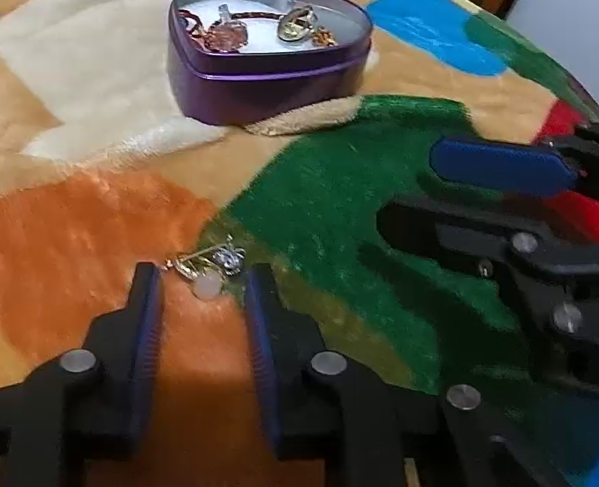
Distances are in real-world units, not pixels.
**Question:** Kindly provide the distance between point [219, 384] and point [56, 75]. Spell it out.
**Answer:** sixteen centimetres

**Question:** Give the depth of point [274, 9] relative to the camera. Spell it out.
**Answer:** twenty-one centimetres

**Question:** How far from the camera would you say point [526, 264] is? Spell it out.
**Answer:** ten centimetres

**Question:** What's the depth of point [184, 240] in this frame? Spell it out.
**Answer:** fifteen centimetres

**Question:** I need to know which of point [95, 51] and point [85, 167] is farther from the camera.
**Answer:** point [95, 51]

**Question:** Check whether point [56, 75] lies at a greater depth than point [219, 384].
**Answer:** yes

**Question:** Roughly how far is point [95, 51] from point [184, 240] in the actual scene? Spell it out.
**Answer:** twelve centimetres

